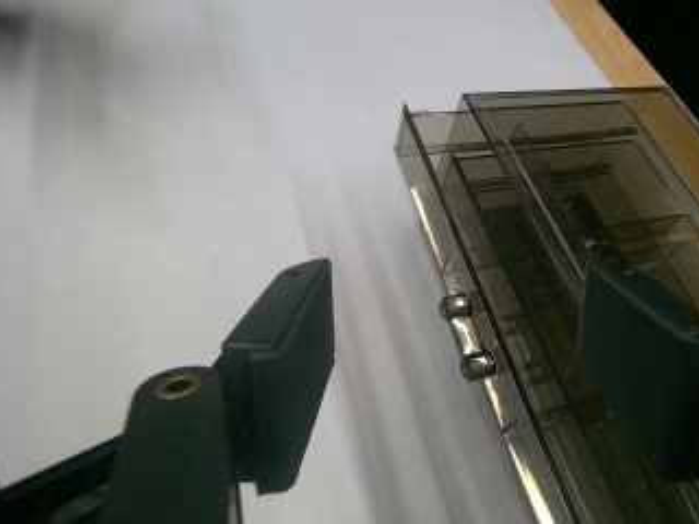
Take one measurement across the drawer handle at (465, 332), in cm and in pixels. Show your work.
True span ≈ 3.4 cm
Edge pixels: (451, 294), (482, 376)
Span in the image = sqrt((482 - 451)^2 + (376 - 294)^2) = 88 px
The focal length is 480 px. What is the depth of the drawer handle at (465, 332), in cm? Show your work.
Distance = focal length * true span / span in the image = 480 * 3.4 / 88 = 18.5 cm
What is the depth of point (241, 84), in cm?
35.9
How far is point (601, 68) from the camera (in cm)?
49.5
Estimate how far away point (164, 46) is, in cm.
36.4
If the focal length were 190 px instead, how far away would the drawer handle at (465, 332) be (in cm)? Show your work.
Distance = focal length * true span / span in the image = 190 * 3.4 / 88 = 7.3 cm
